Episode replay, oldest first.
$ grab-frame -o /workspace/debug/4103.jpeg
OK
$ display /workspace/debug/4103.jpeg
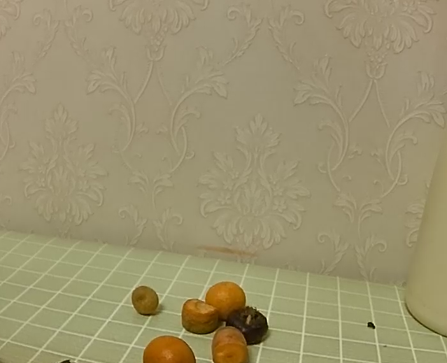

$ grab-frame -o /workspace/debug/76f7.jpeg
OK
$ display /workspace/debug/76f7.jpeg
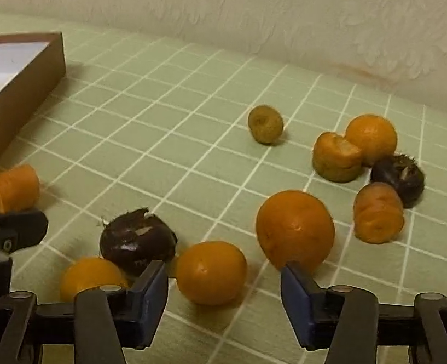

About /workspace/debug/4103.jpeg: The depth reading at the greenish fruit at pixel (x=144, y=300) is 0.454 m.
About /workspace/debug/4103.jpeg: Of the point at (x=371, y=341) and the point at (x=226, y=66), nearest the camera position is the point at (x=371, y=341).
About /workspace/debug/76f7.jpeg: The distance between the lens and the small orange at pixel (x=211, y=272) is 0.186 m.
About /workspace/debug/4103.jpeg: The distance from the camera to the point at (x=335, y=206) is 0.585 m.
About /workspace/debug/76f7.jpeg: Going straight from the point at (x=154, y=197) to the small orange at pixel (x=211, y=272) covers 0.087 m.
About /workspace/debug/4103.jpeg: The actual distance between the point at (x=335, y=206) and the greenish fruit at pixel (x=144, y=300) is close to 0.268 m.
